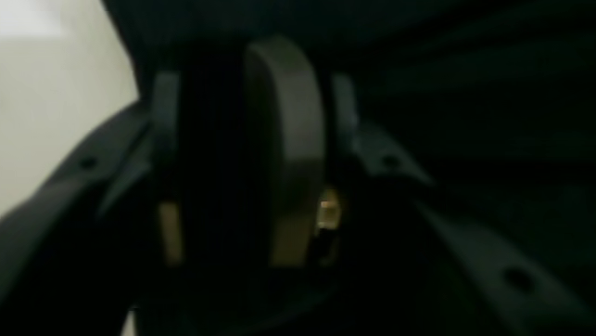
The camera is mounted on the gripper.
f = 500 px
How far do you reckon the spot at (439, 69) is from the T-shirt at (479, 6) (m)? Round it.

0.02 m

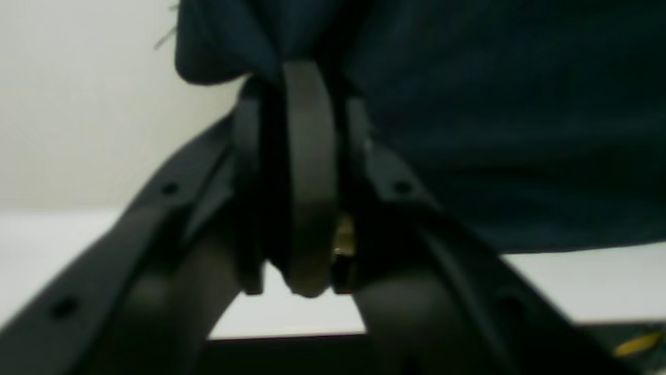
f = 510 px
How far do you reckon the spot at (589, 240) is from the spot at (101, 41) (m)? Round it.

0.20 m

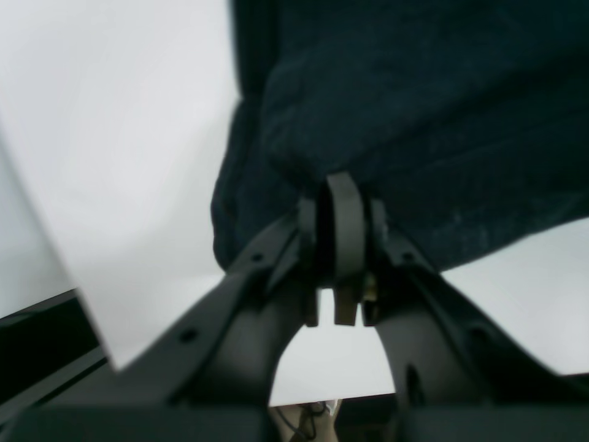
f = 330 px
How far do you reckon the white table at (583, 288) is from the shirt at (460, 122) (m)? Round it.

0.13 m

